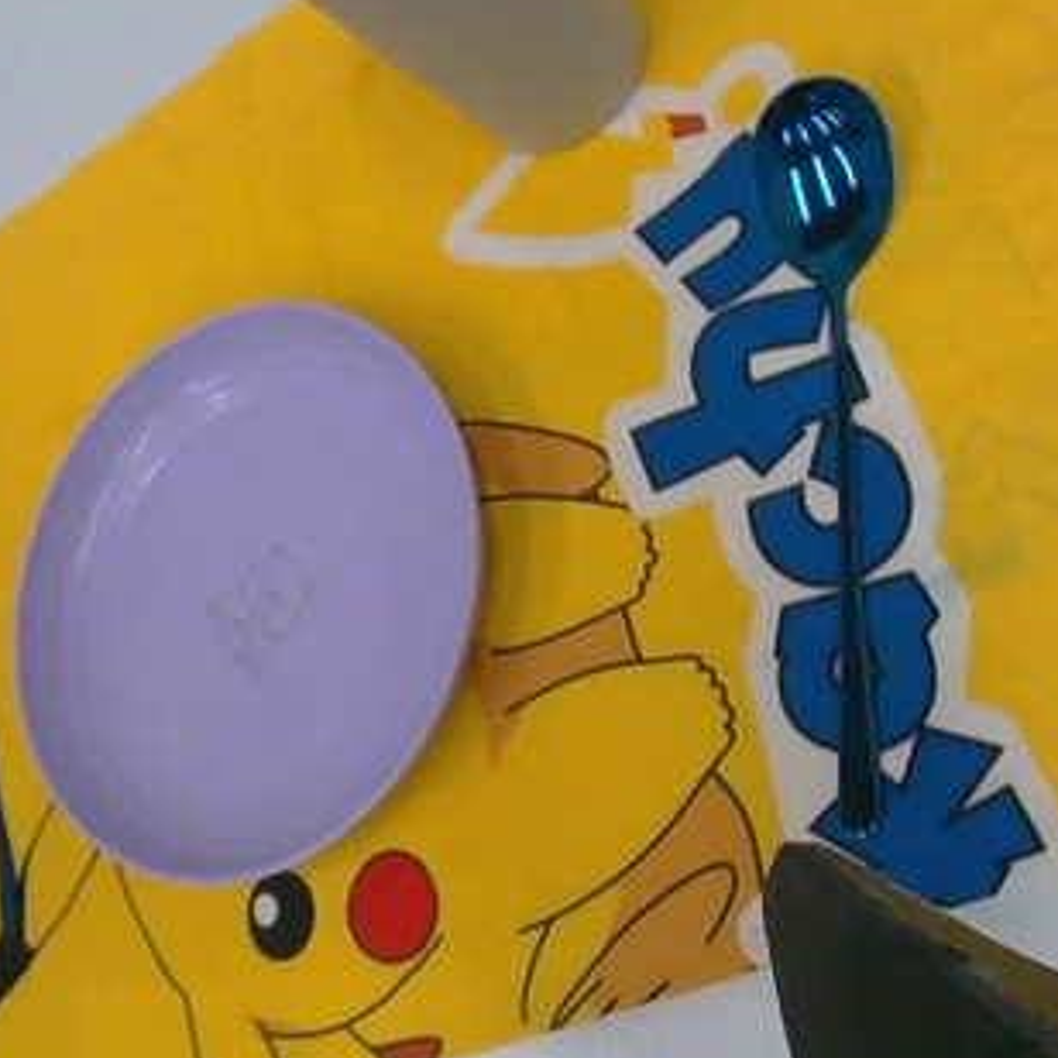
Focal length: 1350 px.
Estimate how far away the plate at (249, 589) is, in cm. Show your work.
Actual size: about 19.7 cm
Edges: (178, 876), (321, 306)
Size in pixels = sqrt((321 - 178)^2 + (876 - 306)^2) = 588 px
Depth = focal length * actual size / size in pixels = 1350 * 19.7 / 588 = 45.2 cm
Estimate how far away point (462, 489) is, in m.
0.411
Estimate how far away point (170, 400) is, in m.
0.496
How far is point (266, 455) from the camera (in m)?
0.478
